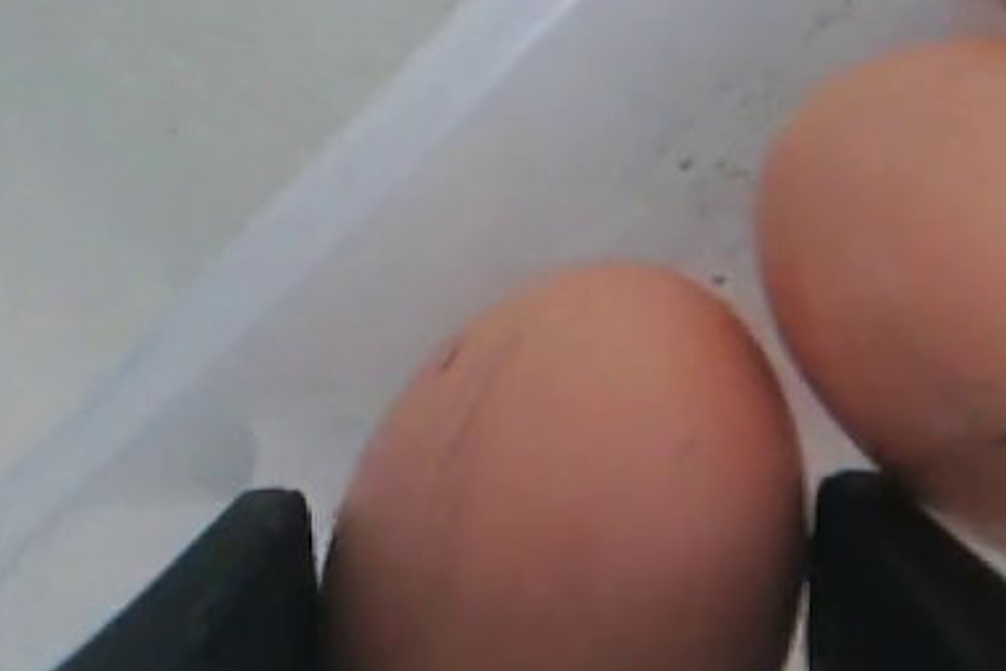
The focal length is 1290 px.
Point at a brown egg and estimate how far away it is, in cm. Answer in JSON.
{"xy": [567, 556], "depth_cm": 10.0}
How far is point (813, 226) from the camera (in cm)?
11.2
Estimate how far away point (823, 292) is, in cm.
11.1
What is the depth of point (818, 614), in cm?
11.4
